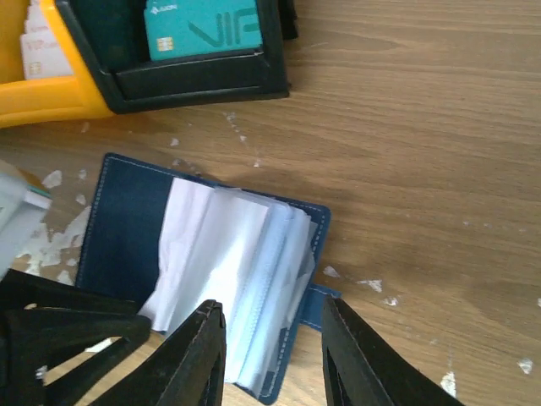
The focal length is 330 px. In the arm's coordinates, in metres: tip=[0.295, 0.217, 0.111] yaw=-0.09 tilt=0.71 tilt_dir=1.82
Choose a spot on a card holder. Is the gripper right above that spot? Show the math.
Card holder: at (119, 266)
Where the gripper would land: (321, 295)
Gap right in the picture ≈ -0.139 m
Gap up in the picture ≈ 0.019 m
Picture right, in the arm's axes = (cos(yaw), sin(yaw)) = (cos(-0.09), sin(-0.09)) = (0.996, -0.090)
Picture up, in the arm's axes = (-sin(yaw), cos(yaw)) = (0.090, 0.996)
Move = gap right × picture right + gap up × picture up = -0.139 × (0.996, -0.090) + 0.019 × (0.090, 0.996) = (-0.137, 0.031) m
Goal = tip + move = (0.295, 0.217) + (-0.137, 0.031) = (0.158, 0.248) m
Length of the move = √((-0.137)² + 0.031²) = 0.140 m
Lined up (within 0.02 m)? 0.140 ≥ 0.02, so no
